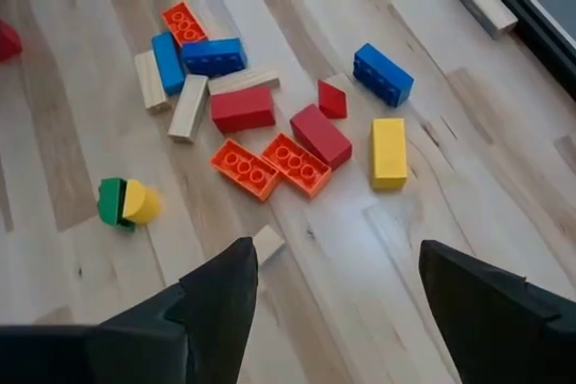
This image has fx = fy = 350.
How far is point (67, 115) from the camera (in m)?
0.402
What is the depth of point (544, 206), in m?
0.323
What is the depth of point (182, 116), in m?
0.371
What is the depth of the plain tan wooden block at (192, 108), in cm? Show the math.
True span ≈ 2.8 cm
Edges: (177, 104), (202, 111)
Span in the image = √((202 - 177)² + (111 - 104)²) = 26 px
Depth = focal length × true span / span in the image = 350 × 2.8 / 26 = 37.7 cm
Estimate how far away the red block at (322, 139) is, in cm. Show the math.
True span ≈ 6.5 cm
Edges: (298, 114), (343, 161)
Span in the image = √((343 - 298)² + (161 - 114)²) = 65 px
Depth = focal length × true span / span in the image = 350 × 6.5 / 65 = 35.0 cm
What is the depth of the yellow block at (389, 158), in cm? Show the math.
True span ≈ 6.7 cm
Edges: (389, 118), (389, 189)
Span in the image = 189 - 118 = 71 px
Depth = focal length × true span / span in the image = 350 × 6.7 / 71 = 33.0 cm
